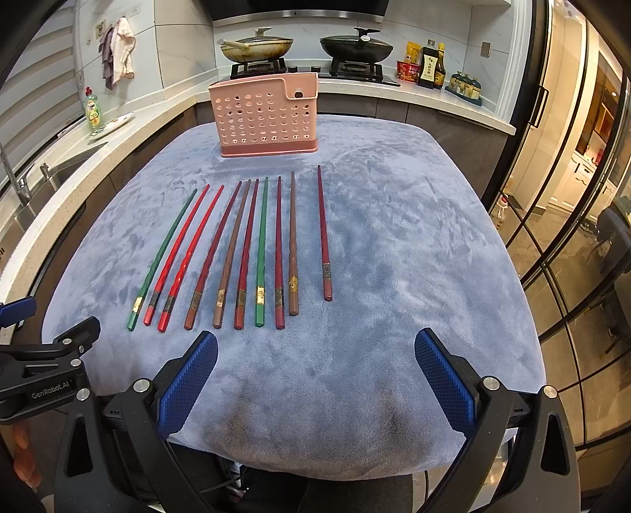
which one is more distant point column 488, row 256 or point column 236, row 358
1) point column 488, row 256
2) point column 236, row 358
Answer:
1
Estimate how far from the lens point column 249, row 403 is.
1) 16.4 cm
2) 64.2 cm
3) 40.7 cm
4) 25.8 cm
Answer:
1
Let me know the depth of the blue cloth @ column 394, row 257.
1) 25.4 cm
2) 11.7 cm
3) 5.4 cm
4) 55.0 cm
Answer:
1
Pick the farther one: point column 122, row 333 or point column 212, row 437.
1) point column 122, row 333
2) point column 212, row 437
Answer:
1
